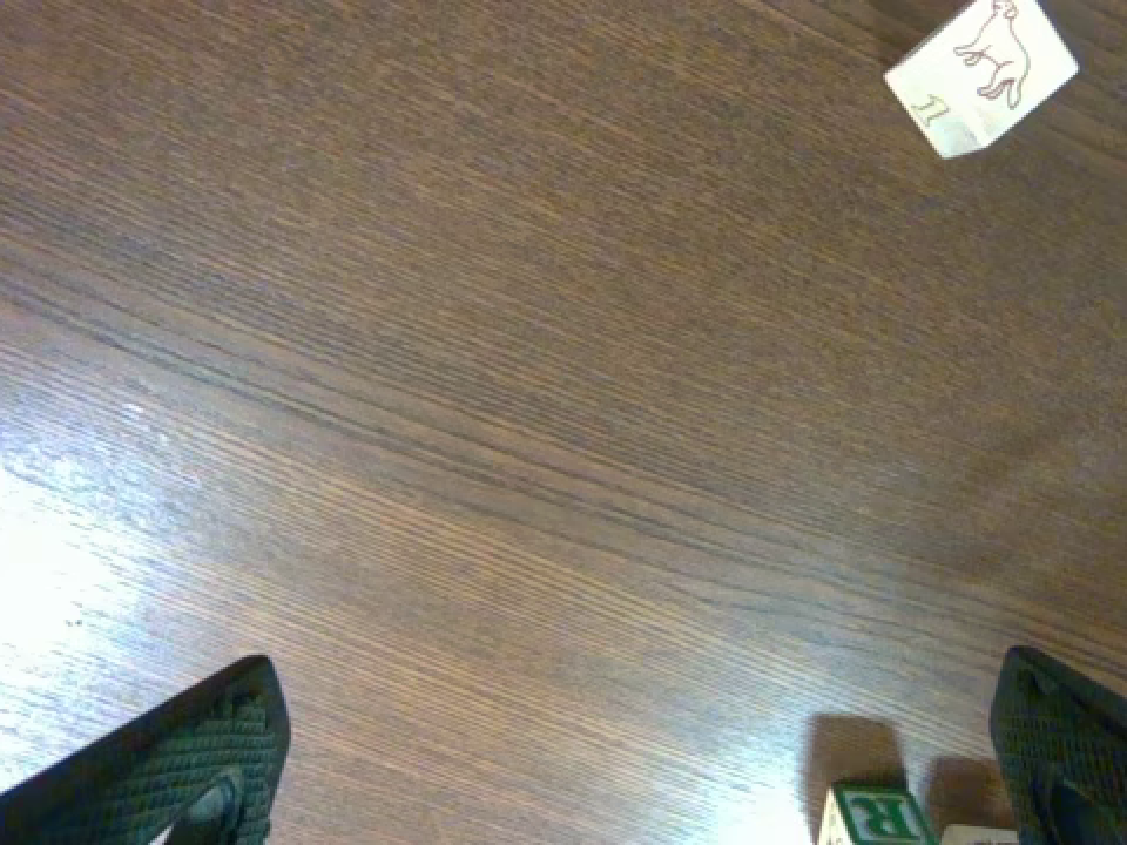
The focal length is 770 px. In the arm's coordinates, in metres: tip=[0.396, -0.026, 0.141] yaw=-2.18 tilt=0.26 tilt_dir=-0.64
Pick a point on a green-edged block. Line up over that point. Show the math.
Green-edged block: pixel (874, 806)
Going straight down, the gripper lands at: (639, 440)
Error right in the picture ≈ 0.082 m
Error up in the picture ≈ -0.128 m
Picture right, in the arm's axes = (cos(yaw), sin(yaw)) = (cos(-2.18), sin(-2.18)) = (-0.572, -0.820)
Picture up, in the arm's axes = (-sin(yaw), cos(yaw)) = (0.820, -0.572)
Move = error right × picture right + error up × picture up = 0.082 × (-0.572, -0.820) + (-0.128) × (0.820, -0.572) = (-0.152, 0.006) m
Goal = tip + move = (0.396, -0.026) + (-0.152, 0.006) = (0.244, -0.020) m
Length of the move = √((-0.152)² + 0.006²) = 0.152 m
Already lined up (within 0.02 m)? 0.152 ≥ 0.02, so no
